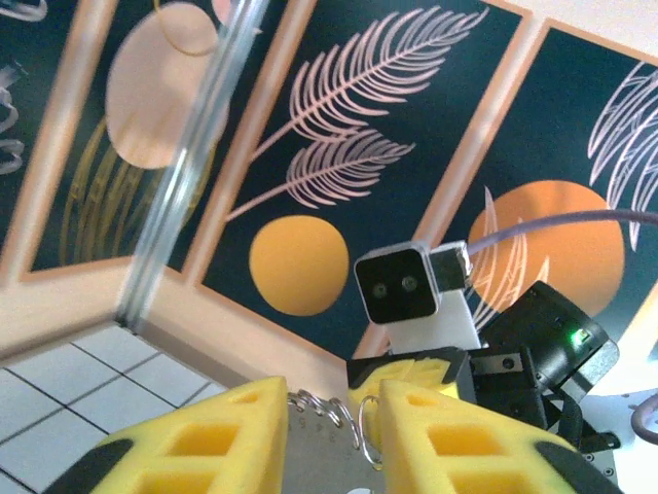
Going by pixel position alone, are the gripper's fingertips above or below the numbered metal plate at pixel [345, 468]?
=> above
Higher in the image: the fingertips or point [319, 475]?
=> the fingertips
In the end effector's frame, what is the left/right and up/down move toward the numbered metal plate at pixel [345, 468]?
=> 5 mm right, then 67 mm down
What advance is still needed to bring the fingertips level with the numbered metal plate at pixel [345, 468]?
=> ~29 mm
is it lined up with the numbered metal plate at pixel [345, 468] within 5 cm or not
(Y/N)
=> N
